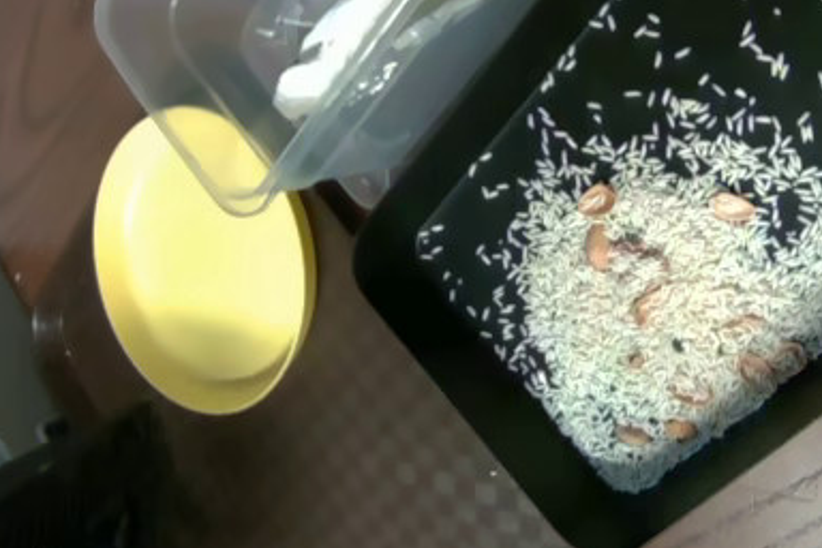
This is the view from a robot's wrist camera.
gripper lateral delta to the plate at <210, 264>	Left: 0.185 meters.
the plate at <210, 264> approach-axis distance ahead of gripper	0.306 meters.
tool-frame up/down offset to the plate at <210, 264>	Down: 0.140 meters.
